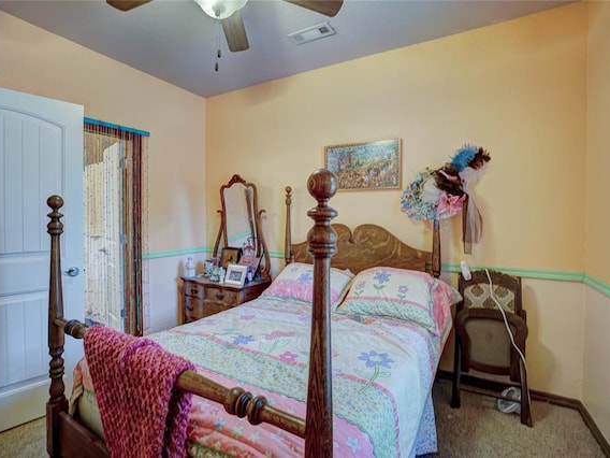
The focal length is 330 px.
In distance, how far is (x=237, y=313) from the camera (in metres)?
2.18

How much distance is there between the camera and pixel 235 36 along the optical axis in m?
2.05

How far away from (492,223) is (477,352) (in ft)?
3.01

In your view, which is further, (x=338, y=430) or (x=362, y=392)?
(x=362, y=392)

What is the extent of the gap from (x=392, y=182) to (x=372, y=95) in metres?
0.79

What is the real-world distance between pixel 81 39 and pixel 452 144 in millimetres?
3014

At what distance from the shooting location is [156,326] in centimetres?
328

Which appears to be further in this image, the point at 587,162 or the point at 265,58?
the point at 265,58

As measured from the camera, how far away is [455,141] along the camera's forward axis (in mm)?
2529

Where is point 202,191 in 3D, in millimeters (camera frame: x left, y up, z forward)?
(1208, 434, 3794)

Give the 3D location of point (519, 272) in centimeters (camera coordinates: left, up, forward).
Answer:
(-152, -31, 236)

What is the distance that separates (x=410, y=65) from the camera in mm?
2683

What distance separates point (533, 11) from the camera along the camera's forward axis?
2253 millimetres

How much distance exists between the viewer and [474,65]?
8.10ft

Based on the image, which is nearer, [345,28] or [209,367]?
[209,367]

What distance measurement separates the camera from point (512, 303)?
7.55 feet

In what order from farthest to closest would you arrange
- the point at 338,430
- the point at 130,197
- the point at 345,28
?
the point at 130,197, the point at 345,28, the point at 338,430

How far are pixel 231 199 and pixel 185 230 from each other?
62 centimetres

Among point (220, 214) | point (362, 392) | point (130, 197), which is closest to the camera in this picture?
point (362, 392)

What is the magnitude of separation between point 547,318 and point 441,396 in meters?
0.91

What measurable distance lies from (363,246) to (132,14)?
2.41 meters

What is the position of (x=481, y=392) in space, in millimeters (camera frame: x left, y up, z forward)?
(-1184, -1101, 2225)

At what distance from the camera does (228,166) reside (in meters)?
3.64
